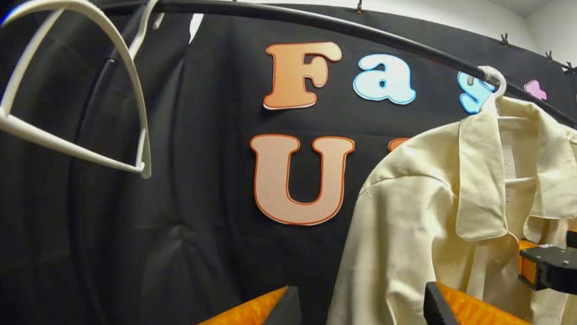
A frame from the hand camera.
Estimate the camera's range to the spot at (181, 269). 73.3 cm
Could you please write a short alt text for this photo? A cream garment and a white hanger hang from a black rail in front of a dark backdrop with colourful letters.
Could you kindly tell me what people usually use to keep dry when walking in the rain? An umbrella or raincoat
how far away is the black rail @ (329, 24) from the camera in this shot 25.4 cm
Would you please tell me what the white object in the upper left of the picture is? It is an empty white clothes hanger.
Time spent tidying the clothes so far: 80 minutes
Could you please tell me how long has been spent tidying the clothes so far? So far, 80 minutes have been spent tidying the clothes.
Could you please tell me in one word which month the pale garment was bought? Unknown
